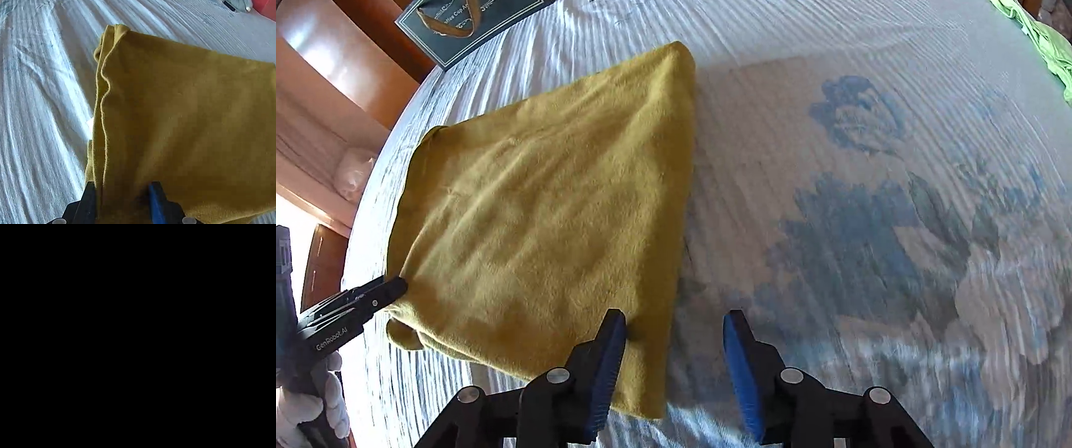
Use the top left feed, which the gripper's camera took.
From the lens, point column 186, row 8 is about 0.337 meters away.
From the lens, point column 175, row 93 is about 0.167 meters away.
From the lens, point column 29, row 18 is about 0.239 meters away.
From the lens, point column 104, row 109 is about 0.128 meters away.
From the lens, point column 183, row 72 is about 0.187 meters away.
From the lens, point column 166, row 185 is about 0.119 meters away.
